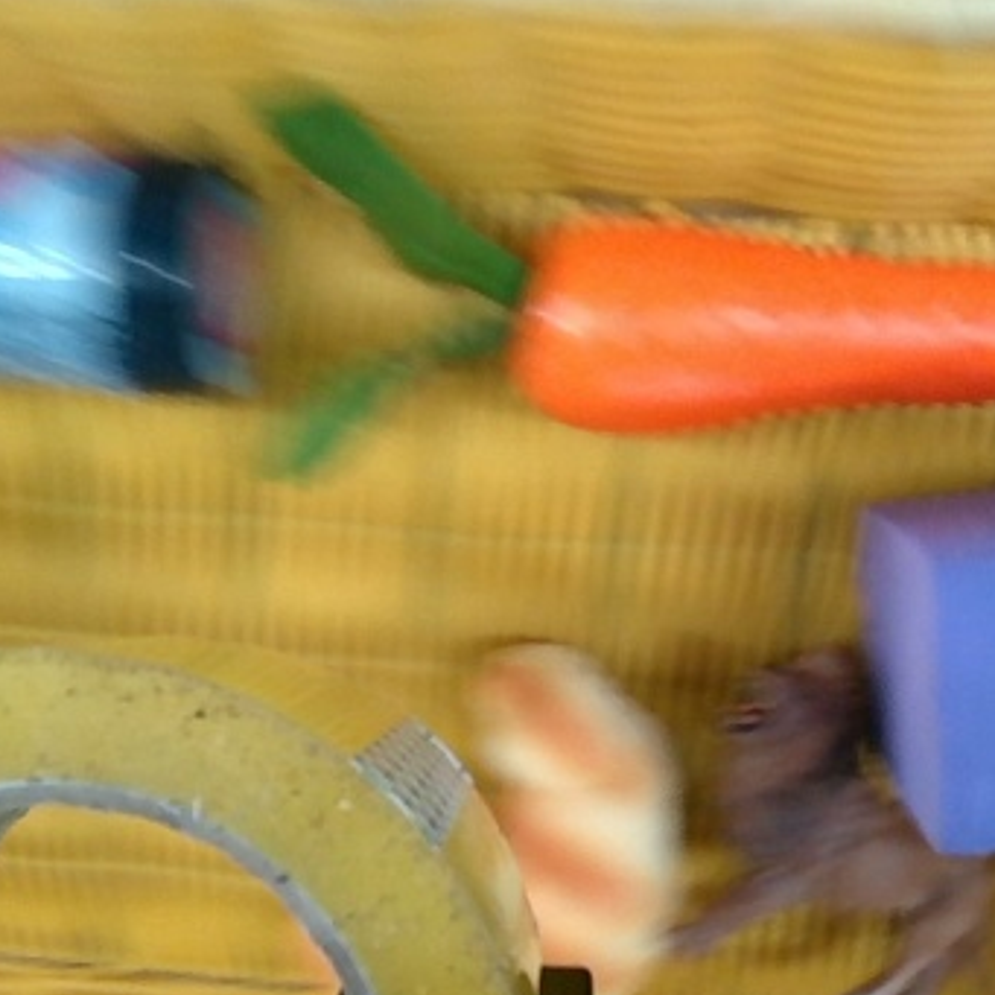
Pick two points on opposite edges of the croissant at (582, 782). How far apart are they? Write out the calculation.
Actual size ≈ 8.4 cm
Edges: (536, 644), (647, 973)
Size in pixels = √((647 − 536)² + (973 − 644)²) = 347 px
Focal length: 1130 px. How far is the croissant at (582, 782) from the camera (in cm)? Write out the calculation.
Depth = focal length × actual size / size in pixels = 1130 × 8.4 / 347 = 27.4 cm
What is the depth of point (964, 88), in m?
0.189
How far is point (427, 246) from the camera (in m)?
0.222
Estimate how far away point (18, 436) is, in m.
0.262
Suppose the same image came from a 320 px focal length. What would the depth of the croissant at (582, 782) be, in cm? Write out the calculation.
Depth = focal length × actual size / size in pixels = 320 × 8.4 / 347 = 7.7 cm
